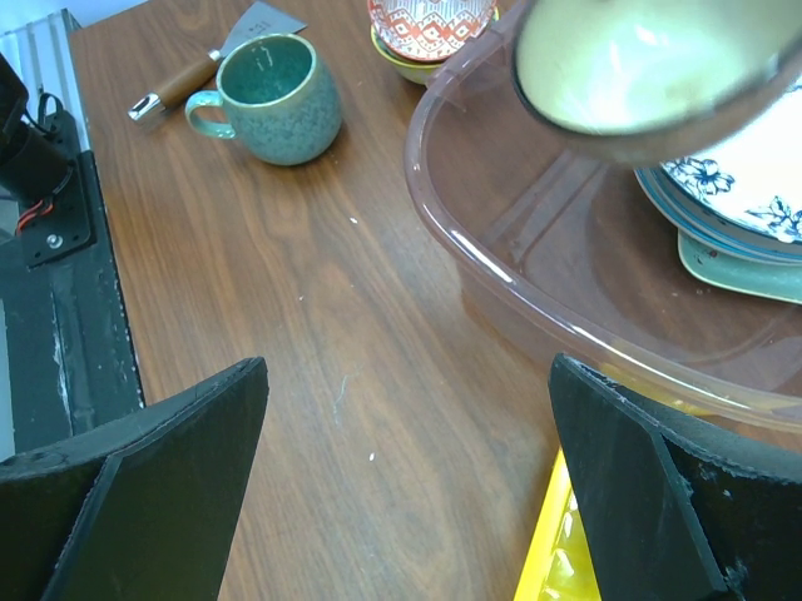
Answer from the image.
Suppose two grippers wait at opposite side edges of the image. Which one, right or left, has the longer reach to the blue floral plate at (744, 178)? left
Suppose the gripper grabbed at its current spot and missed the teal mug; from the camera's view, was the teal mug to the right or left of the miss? left
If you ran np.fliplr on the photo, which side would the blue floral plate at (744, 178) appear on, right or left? left
